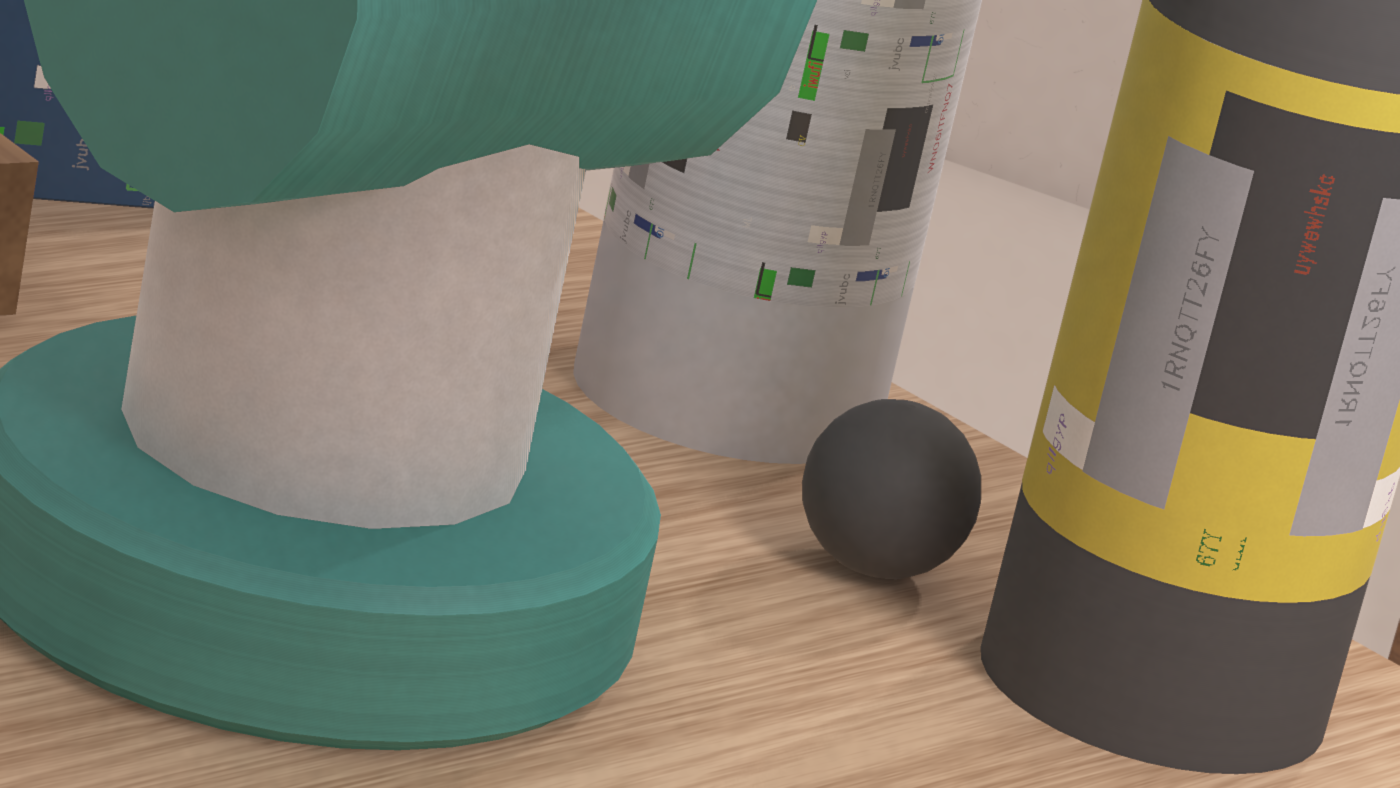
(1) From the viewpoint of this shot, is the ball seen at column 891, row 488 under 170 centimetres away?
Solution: Yes.
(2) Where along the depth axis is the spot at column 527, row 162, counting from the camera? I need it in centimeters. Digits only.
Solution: 76.4
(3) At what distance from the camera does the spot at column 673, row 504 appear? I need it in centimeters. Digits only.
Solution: 91.3
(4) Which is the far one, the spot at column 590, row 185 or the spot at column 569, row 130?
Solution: spot at column 590, row 185
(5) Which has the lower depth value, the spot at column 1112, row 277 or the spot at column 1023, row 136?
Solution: spot at column 1112, row 277
